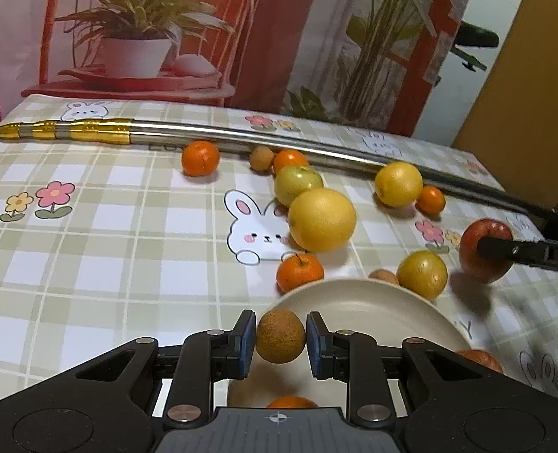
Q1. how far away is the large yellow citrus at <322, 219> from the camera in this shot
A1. 0.252 m

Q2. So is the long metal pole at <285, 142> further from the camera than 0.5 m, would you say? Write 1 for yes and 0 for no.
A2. 0

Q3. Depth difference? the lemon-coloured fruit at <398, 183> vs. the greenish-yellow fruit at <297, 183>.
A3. 0.050 m

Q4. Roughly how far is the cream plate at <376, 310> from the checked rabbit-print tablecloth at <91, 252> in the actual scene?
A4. 0.228 m

